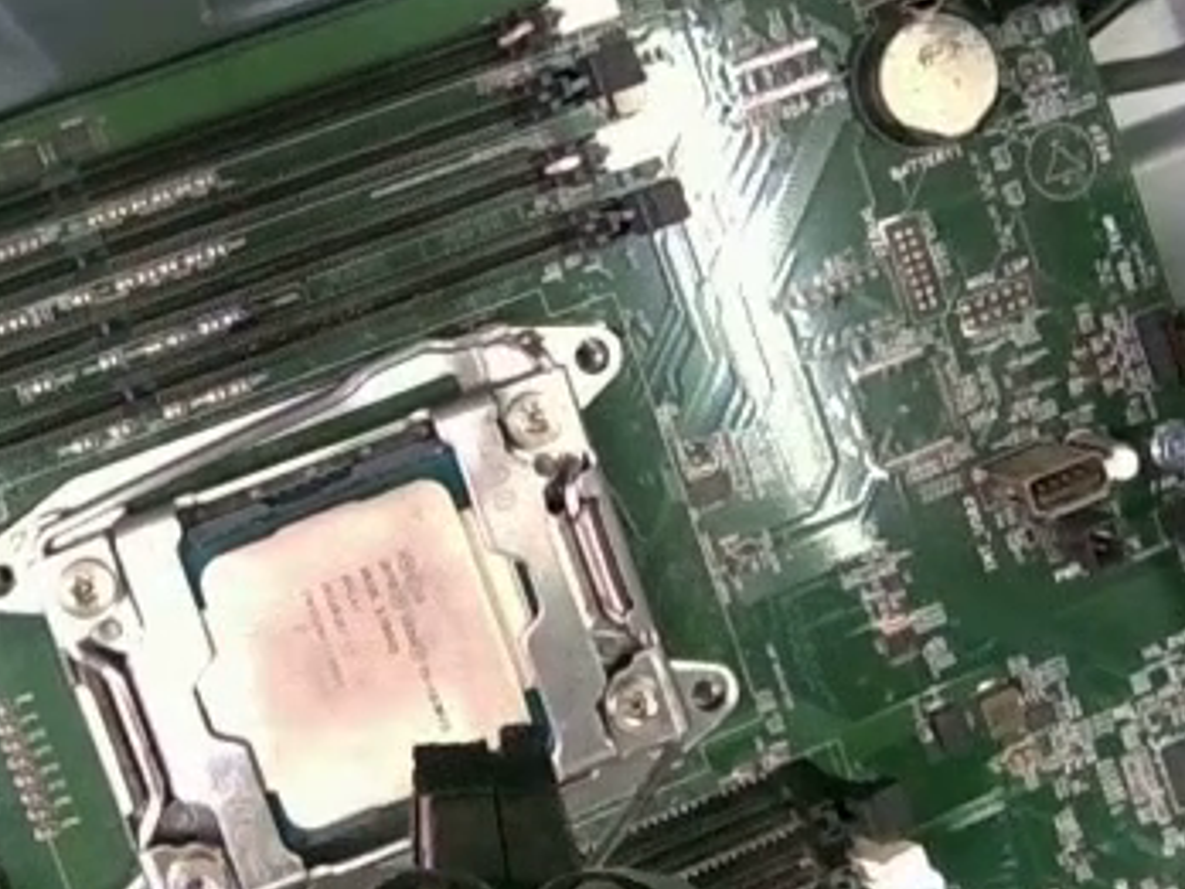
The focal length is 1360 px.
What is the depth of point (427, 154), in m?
0.202
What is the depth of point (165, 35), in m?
0.188
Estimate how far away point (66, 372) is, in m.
0.197
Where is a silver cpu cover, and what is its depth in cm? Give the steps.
Location: (410, 580)
Edges: (89, 724), (621, 543)
Size in pixels = √((621 - 89)² + (724 - 543)²) = 562 px
True size ≈ 8.2 cm
Depth = focal length × true size / size in pixels = 1360 × 8.2 / 562 = 19.8 cm
